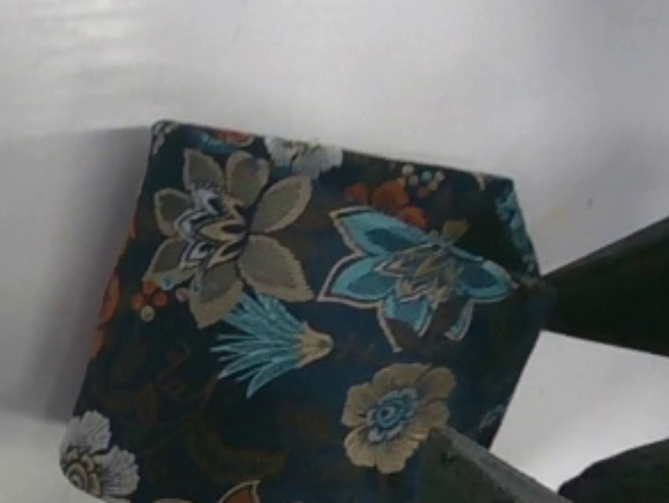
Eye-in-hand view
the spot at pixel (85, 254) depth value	20.7 centimetres.
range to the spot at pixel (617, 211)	34.7 centimetres.
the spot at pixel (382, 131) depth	26.5 centimetres.
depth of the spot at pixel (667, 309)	26.7 centimetres.
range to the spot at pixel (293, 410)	17.7 centimetres.
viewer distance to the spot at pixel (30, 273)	19.8 centimetres.
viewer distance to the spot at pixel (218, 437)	17.4 centimetres.
